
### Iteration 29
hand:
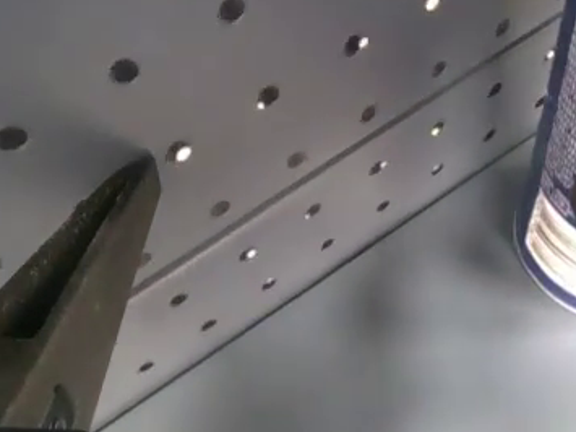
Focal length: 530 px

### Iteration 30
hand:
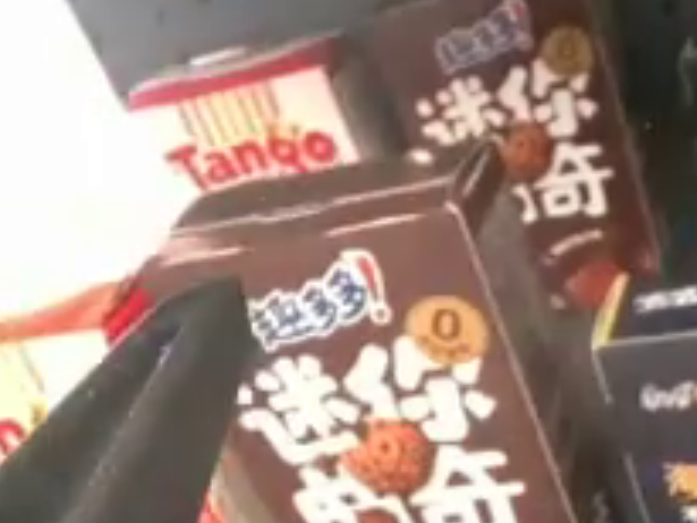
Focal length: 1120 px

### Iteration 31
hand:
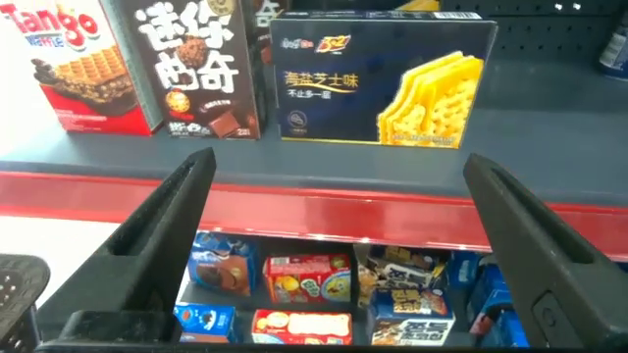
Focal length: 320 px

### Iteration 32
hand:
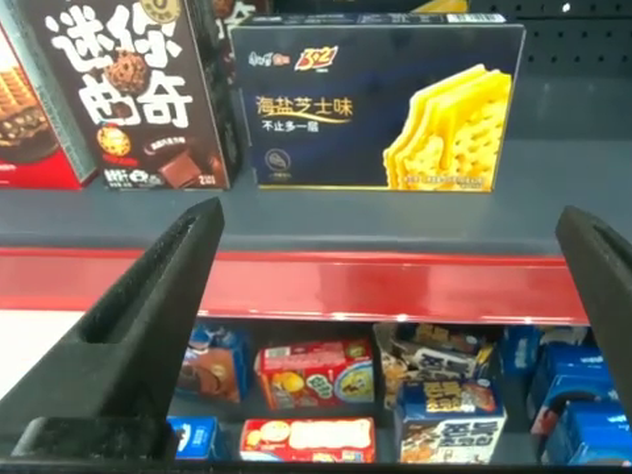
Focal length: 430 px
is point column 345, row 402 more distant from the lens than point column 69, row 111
Yes
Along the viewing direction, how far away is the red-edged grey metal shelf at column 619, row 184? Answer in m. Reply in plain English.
0.276 m.
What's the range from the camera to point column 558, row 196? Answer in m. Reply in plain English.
That's 0.270 m.
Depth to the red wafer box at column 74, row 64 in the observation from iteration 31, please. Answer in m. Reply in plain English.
Roughly 0.262 m from the viewpoint.
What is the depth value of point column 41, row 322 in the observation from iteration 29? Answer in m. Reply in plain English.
Close to 0.087 m.
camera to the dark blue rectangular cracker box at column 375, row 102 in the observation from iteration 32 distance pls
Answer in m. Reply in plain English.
About 0.253 m from the camera.
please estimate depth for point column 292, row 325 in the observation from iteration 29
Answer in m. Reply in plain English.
The depth is 0.189 m.
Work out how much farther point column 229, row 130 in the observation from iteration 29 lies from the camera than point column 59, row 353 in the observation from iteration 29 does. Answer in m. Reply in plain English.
It's 0.048 m deeper.
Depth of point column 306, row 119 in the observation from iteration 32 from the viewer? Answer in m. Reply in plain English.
About 0.267 m from the camera.
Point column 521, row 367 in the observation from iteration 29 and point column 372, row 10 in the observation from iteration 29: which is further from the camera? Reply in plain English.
Point column 521, row 367 in the observation from iteration 29 is deeper.
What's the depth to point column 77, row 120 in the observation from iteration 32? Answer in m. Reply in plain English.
It's roughly 0.284 m from the lens.
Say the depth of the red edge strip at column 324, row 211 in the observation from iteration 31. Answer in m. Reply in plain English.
It's 0.247 m away.
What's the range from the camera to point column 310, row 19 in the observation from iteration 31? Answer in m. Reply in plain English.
Somewhere near 0.231 m.
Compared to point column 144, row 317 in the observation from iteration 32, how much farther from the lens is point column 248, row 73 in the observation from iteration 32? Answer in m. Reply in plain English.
Close to 0.170 m.
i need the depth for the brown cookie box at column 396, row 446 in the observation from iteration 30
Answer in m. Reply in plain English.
I'd estimate 0.294 m.
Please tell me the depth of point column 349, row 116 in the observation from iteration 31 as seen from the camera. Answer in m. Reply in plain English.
Estimated at 0.273 m.
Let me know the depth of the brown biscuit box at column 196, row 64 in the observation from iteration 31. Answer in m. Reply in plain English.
Looks like 0.251 m.
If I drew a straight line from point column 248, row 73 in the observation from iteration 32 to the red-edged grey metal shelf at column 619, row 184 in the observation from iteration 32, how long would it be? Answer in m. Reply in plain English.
roughly 0.252 m
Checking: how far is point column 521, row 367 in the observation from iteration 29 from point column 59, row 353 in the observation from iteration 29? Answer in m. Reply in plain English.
About 0.148 m, straight-line.
